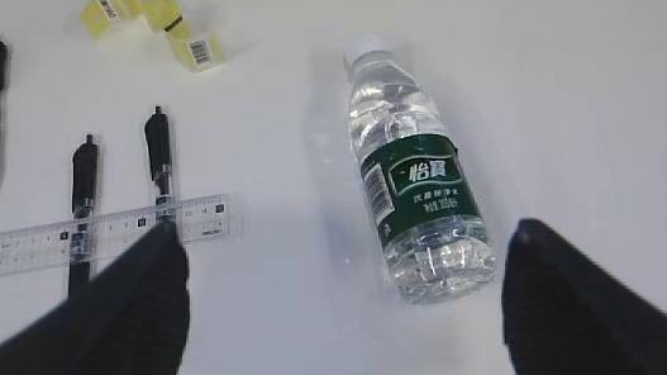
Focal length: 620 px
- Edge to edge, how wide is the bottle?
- 0.056 meters
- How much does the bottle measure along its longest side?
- 0.175 meters
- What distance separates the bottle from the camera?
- 0.329 meters
